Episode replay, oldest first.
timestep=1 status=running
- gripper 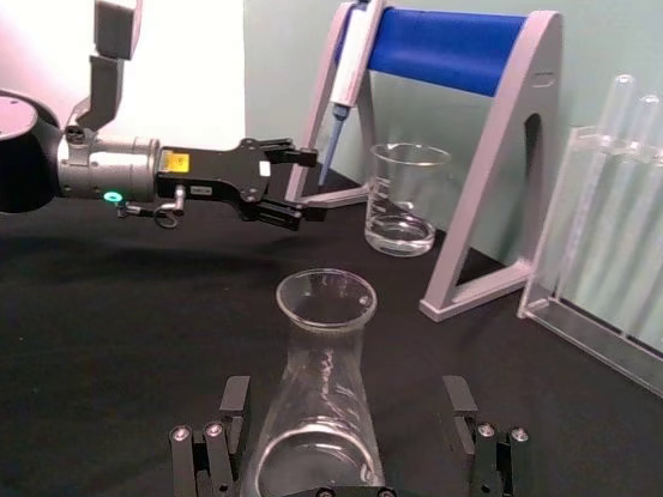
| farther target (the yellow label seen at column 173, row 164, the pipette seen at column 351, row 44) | the pipette |
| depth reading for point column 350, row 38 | 53 centimetres |
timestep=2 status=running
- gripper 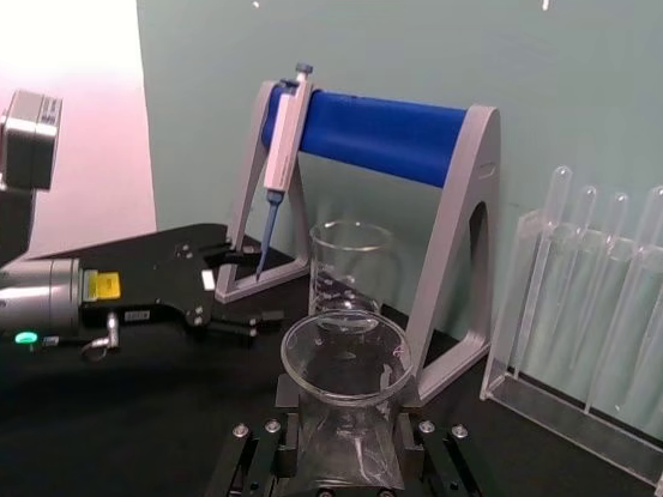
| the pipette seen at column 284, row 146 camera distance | 50 centimetres |
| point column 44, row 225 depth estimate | 94 centimetres |
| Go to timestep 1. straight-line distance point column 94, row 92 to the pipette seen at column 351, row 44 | 30 centimetres |
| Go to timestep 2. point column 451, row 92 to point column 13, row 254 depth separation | 21 centimetres |
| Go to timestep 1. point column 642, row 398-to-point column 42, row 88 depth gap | 53 centimetres |
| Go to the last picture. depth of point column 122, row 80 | 93 centimetres |
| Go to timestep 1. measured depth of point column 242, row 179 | 41 centimetres |
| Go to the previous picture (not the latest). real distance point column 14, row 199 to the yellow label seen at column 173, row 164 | 13 centimetres |
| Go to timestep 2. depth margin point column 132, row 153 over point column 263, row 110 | 46 centimetres |
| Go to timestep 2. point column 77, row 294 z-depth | 33 centimetres |
